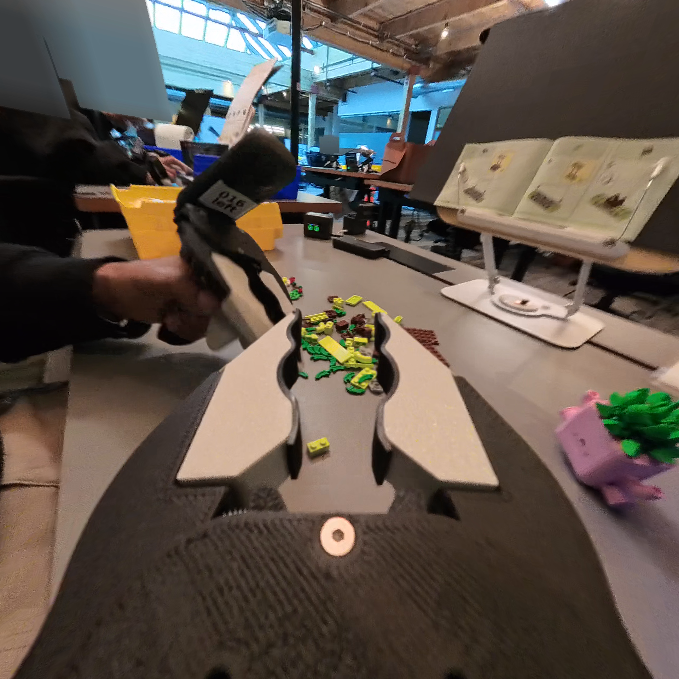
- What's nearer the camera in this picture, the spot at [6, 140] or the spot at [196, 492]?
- the spot at [196, 492]
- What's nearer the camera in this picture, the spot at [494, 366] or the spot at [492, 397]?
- the spot at [492, 397]
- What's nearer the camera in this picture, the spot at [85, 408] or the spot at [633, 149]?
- the spot at [85, 408]
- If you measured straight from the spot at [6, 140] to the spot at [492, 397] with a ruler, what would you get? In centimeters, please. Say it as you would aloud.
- one hundred fifteen centimetres
